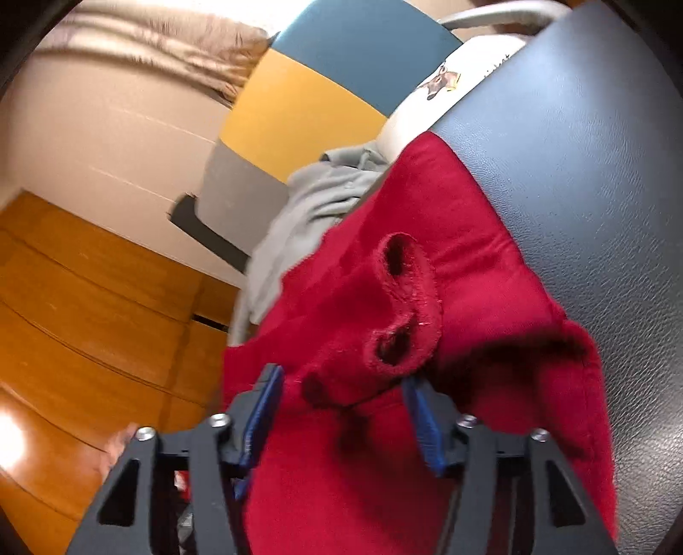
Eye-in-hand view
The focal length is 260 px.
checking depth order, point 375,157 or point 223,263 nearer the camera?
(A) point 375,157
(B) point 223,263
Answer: A
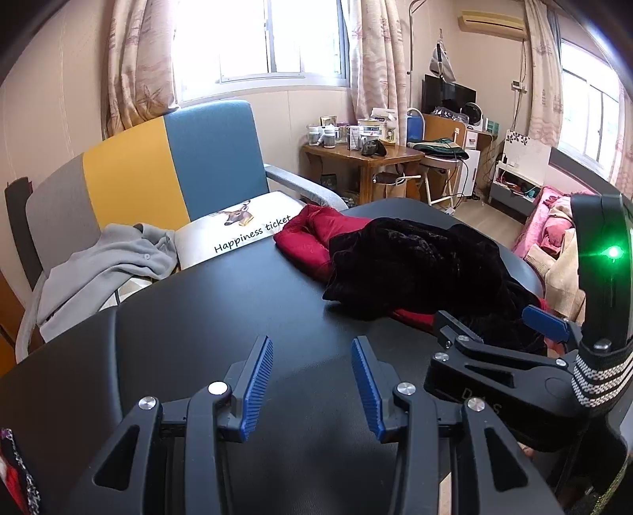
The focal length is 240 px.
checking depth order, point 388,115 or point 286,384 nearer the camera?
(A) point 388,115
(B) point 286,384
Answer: B
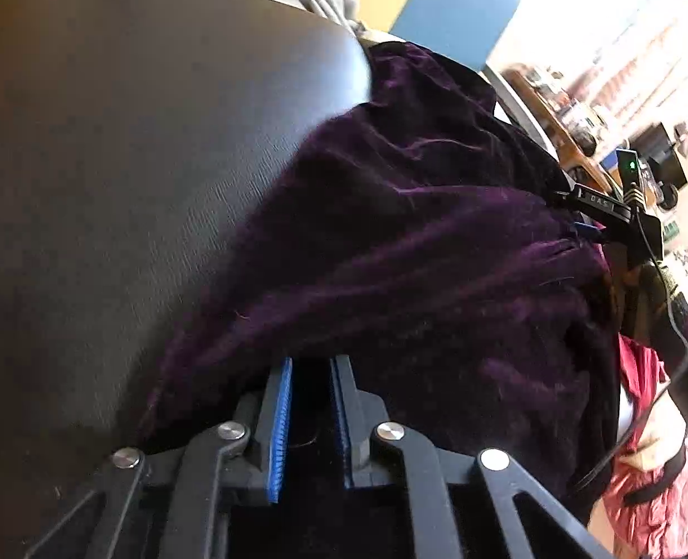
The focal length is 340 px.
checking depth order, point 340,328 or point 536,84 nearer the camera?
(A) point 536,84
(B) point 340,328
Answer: B
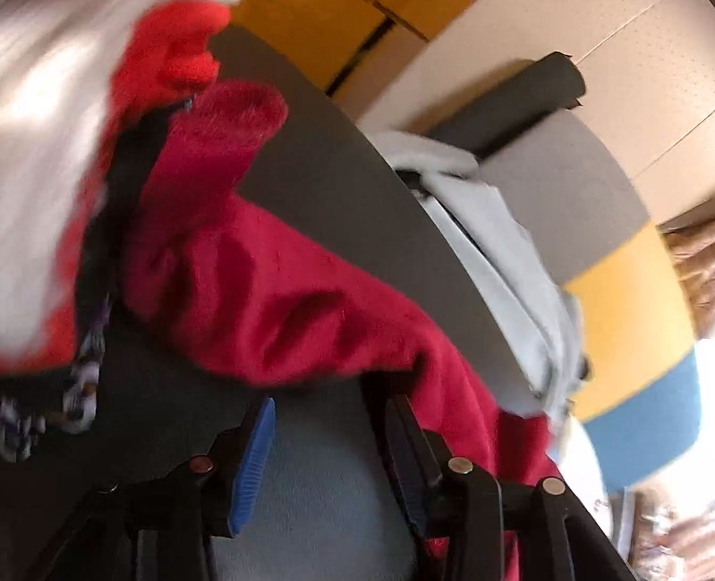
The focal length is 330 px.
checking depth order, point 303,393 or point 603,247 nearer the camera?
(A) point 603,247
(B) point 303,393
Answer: B
